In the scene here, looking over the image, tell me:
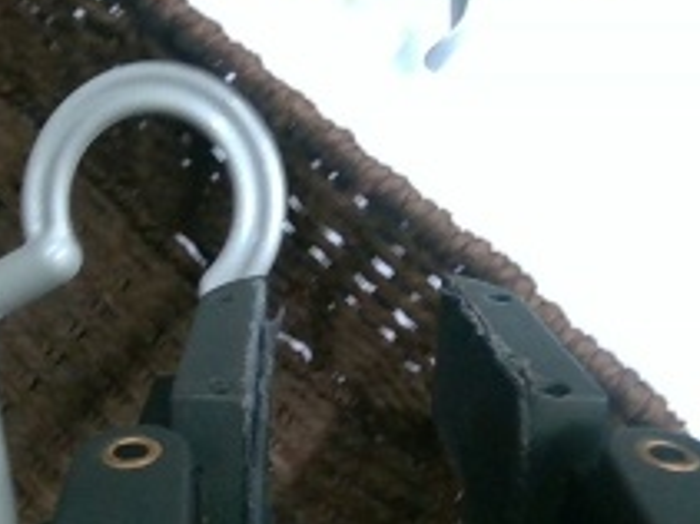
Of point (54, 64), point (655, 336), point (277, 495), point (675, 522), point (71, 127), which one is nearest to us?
point (675, 522)

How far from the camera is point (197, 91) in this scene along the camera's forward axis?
16.0 centimetres

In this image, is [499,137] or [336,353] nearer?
[336,353]

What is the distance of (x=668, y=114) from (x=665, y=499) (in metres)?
0.346

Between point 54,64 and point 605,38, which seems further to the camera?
point 605,38

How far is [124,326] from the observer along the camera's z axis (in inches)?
9.53

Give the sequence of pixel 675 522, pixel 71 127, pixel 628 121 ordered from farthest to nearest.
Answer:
pixel 628 121
pixel 71 127
pixel 675 522

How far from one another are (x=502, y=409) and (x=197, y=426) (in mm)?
34

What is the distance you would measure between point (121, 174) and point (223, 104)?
0.322 ft

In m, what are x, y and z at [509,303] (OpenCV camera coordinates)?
(0.021, 0.006, 0.100)

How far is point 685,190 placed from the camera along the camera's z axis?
1.169 feet

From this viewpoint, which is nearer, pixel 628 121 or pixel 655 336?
pixel 655 336

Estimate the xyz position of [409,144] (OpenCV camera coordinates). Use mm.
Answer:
(25, -51, 318)

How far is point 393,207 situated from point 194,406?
95 mm

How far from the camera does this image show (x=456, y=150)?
1.064ft

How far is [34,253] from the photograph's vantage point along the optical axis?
0.168 meters

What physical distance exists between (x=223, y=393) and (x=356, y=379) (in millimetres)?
167

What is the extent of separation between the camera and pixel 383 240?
6.83 inches

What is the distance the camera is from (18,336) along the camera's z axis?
230mm

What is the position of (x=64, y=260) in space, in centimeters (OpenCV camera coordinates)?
(-7.0, 0.0, 17.0)

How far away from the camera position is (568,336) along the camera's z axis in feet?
0.505

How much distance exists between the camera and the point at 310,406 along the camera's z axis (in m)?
0.252

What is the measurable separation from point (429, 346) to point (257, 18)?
190 mm
